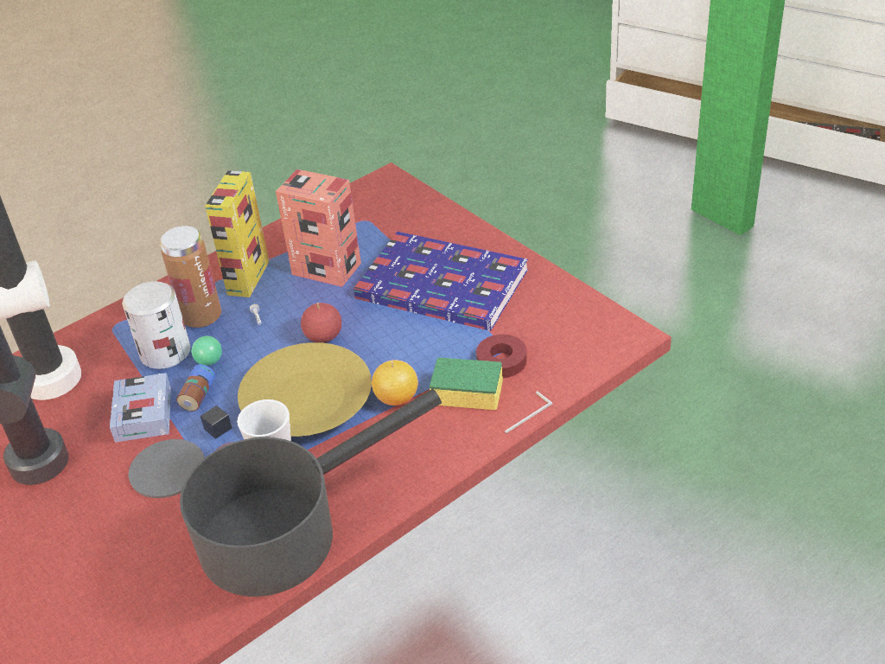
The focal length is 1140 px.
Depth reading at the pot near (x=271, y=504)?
144 centimeters.
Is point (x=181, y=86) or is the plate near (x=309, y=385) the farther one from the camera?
Point (x=181, y=86).
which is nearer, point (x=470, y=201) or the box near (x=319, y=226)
The box near (x=319, y=226).
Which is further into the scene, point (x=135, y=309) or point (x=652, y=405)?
Point (x=652, y=405).
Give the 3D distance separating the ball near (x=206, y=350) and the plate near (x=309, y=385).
16 centimeters.
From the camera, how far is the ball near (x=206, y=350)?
162 centimeters.
